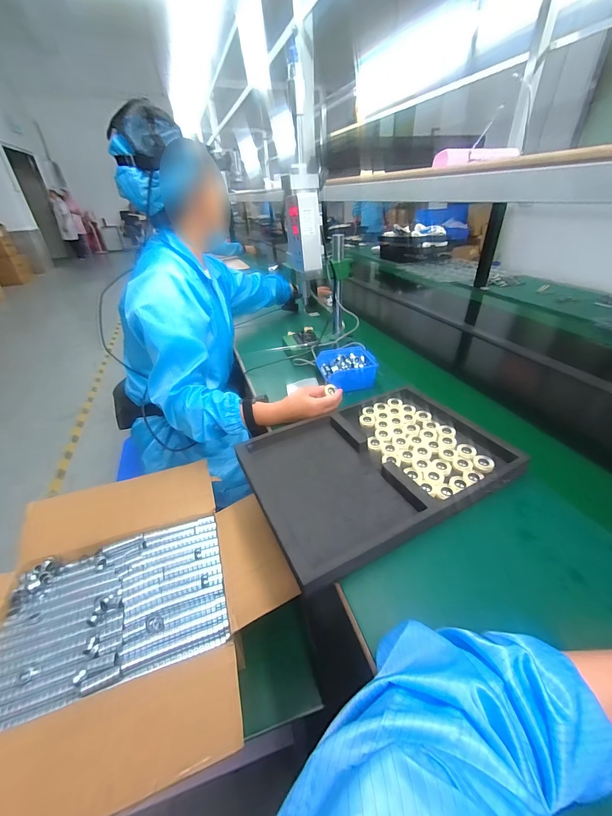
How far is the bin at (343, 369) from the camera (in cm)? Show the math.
Edge pixels: (316, 365), (378, 365)
True size: about 15.9 cm
Apparent size = 378 - 316 = 62 px
Focal length: about 320 px
Depth = focal length * true size / apparent size = 320 * 15.9 / 62 = 82.1 cm
